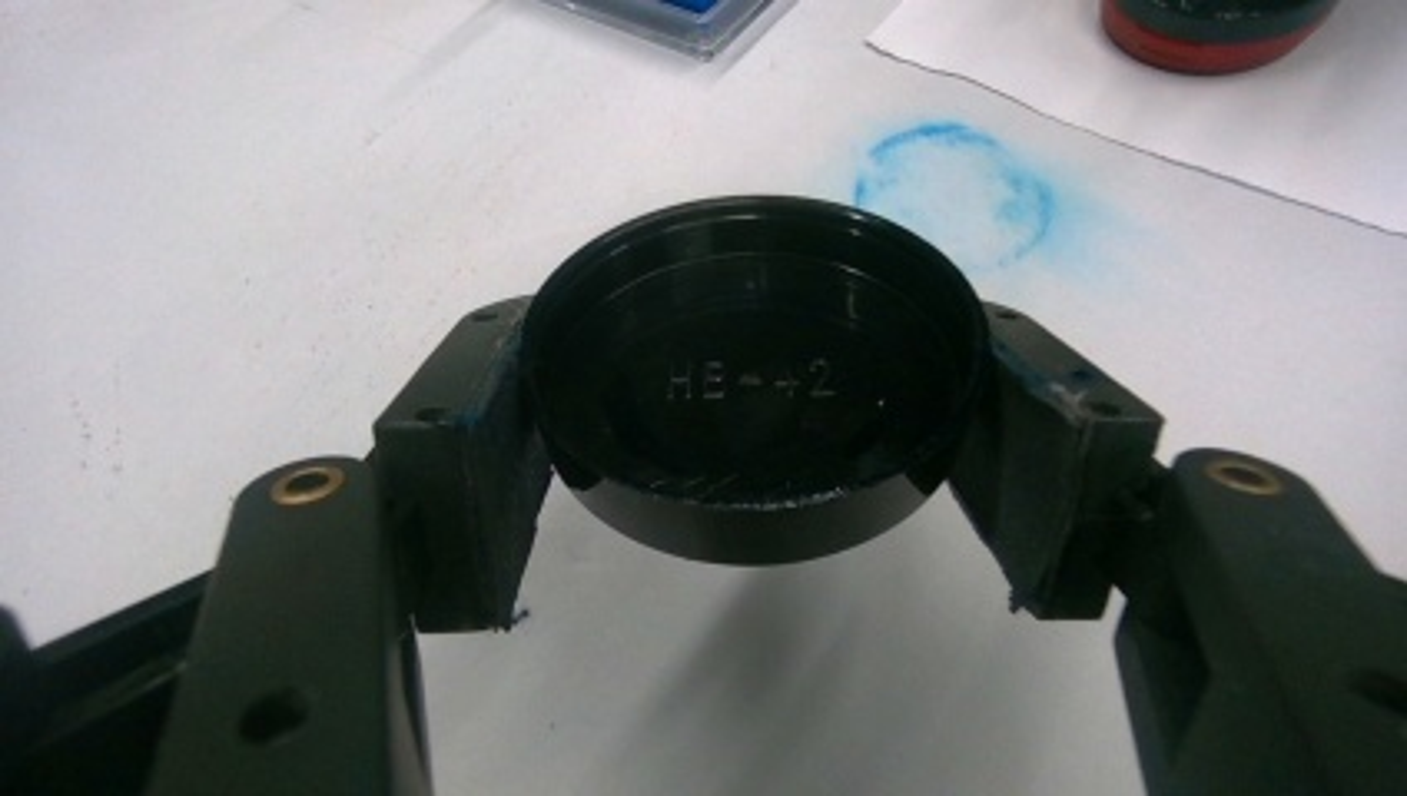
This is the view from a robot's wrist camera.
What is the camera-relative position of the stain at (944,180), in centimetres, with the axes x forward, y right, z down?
(17.5, 6.0, -5.3)
